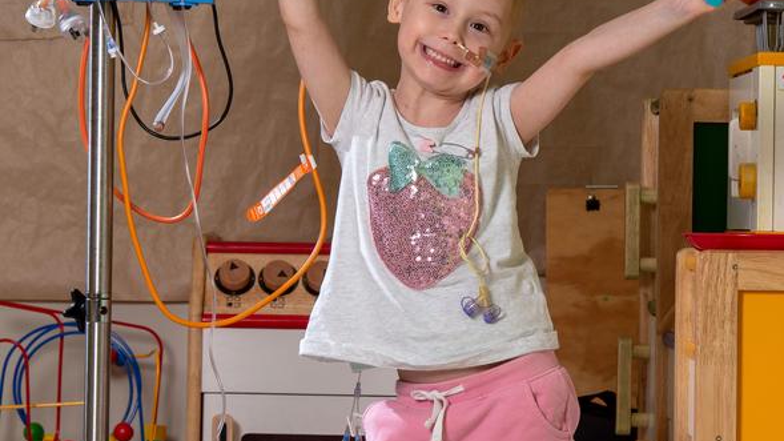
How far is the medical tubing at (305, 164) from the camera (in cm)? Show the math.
Edge pixels: (302, 84), (169, 321)
True size ~ 31.7 cm
Size in the image = sqrt((302 - 169)**2 + (321 - 84)**2) = 272 px
Focal length ~ 2550 px
Distance = focal length * true size / size in the image = 2550 * 31.7 / 272 = 297.2 cm
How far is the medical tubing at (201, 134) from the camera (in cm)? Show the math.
Edge pixels: (183, 24), (155, 223)
True size ~ 22.9 cm
Size in the image = sqrt((183 - 155)**2 + (223 - 24)**2) = 201 px
Distance = focal length * true size / size in the image = 2550 * 22.9 / 201 = 290.5 cm
